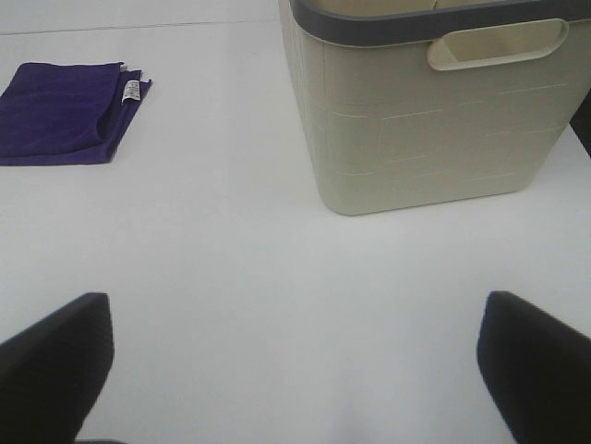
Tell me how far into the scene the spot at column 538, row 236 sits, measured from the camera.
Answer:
43.4 cm.
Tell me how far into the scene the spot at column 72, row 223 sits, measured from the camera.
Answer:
45.9 cm.
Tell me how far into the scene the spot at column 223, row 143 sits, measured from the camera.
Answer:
52.6 cm.
